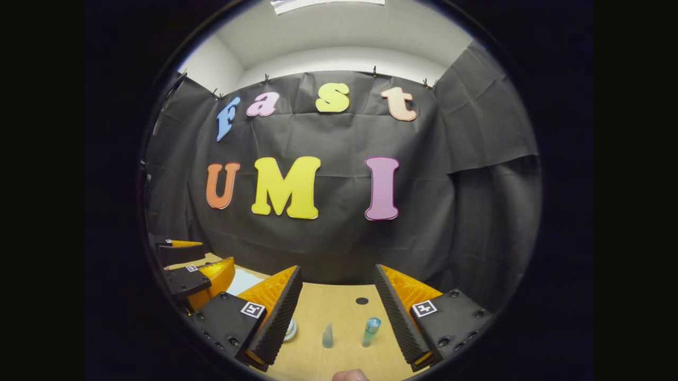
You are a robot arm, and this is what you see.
Q: Looking at this photo, what's the depth of the point at (443,252)?
A: 84.9 centimetres
Q: How far away does the point at (210,156) sit from the point where this was shot?
A: 89.8 centimetres
Q: i need the depth for the point at (362,159)
A: 82.7 centimetres
Q: Distance of the point at (312,147) from the lens?
A: 83.5 centimetres
Q: How far does the camera sit from the point at (304,102)?
A: 81.9 centimetres
Q: From where this photo was taken, how far away is the point at (357,83)?
A: 81.2 centimetres
Q: Quick one: depth of the point at (277,123)?
A: 82.6 centimetres
